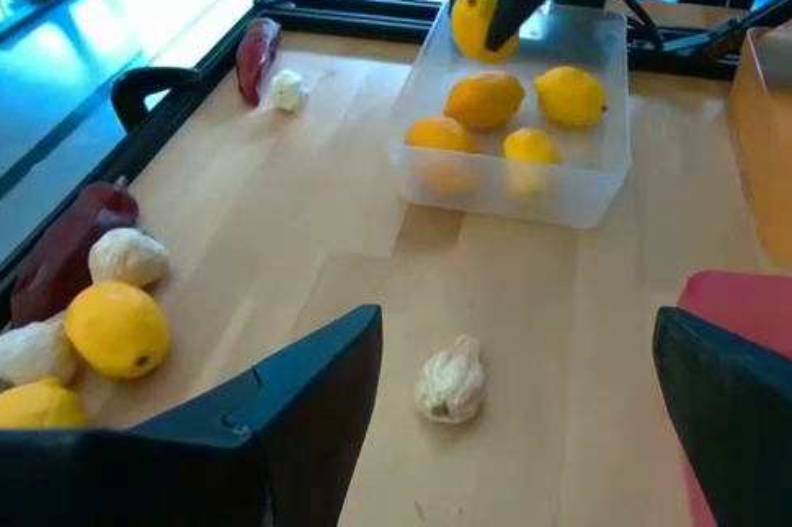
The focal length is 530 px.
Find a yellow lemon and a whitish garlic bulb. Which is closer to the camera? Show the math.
Yellow lemon: at (476, 4), depth ≈ 39.2 cm
Whitish garlic bulb: at (451, 385), depth ≈ 29.7 cm
Compare the depths: 29.7 < 39.2
Closer to the camera: whitish garlic bulb
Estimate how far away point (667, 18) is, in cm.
64.7
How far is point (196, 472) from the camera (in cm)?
4.8
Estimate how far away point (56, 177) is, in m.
1.69
